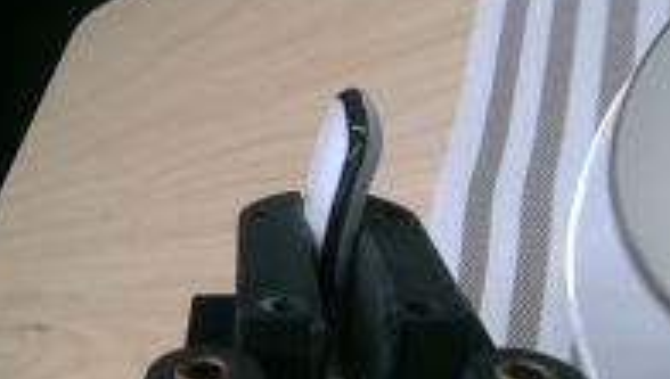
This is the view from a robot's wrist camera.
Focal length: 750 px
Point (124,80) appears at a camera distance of 58.9 centimetres.
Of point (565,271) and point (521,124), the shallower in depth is point (565,271).
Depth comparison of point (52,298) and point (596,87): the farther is point (52,298).
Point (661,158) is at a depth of 17.8 centimetres.
